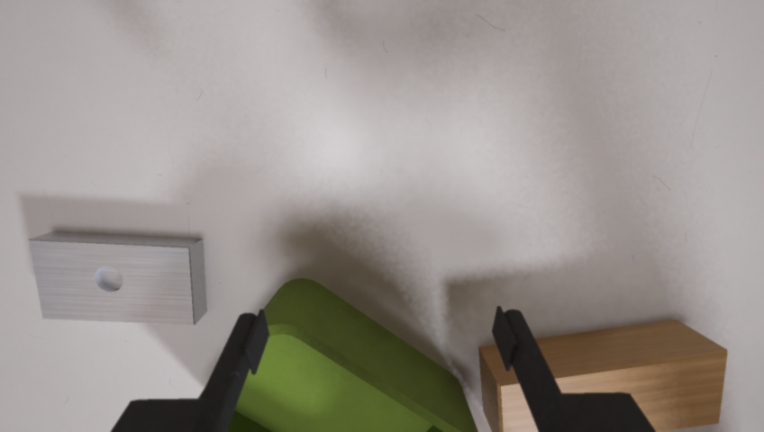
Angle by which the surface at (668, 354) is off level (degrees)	88
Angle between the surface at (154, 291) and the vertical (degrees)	90
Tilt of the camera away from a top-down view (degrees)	14
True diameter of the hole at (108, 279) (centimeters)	1.3
